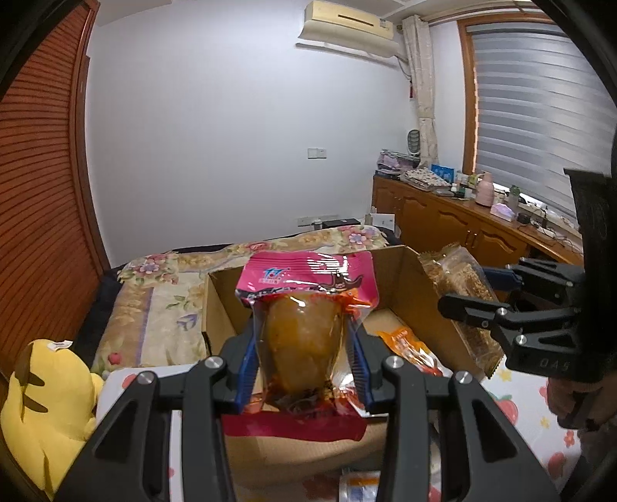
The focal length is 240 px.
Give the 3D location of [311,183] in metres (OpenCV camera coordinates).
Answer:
(0.039, -0.633, 1.982)

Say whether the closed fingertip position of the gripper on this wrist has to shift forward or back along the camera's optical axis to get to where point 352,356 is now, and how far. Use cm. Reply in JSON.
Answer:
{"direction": "back", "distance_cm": 3.6}

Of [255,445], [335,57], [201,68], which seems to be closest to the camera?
[255,445]

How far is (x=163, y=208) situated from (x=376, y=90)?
2.134 m

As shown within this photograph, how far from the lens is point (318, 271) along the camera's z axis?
0.135m

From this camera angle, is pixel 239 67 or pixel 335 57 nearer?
pixel 239 67

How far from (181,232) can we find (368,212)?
1.766 metres

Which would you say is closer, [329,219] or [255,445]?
[255,445]

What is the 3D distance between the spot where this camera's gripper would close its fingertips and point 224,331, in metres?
0.175

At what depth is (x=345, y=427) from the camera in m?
0.089

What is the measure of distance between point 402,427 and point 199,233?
2.024 meters

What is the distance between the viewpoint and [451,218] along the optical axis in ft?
4.516

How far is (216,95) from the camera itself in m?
1.380

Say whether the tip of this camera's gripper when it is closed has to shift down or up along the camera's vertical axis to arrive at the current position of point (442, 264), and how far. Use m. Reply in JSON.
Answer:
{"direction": "up", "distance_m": 0.029}

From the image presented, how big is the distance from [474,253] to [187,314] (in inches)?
62.15

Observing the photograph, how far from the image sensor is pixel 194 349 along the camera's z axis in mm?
607

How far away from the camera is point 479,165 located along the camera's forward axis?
1448 mm

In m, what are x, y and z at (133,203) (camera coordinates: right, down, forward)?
(-1.393, -0.426, 1.501)

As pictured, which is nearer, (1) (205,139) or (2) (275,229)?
(1) (205,139)

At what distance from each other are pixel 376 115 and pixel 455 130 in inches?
29.46

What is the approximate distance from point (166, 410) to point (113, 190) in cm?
208.1

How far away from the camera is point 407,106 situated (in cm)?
189.9

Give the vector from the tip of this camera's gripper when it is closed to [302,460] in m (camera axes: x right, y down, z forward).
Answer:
(-0.004, 0.178, 0.050)

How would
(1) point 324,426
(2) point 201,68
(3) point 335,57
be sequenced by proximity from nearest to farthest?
(1) point 324,426 → (2) point 201,68 → (3) point 335,57

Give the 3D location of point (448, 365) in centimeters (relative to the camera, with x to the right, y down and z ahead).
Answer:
(20.8, 16.0, 27.6)

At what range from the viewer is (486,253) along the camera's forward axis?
3.737 feet

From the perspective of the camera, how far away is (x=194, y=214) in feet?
5.724
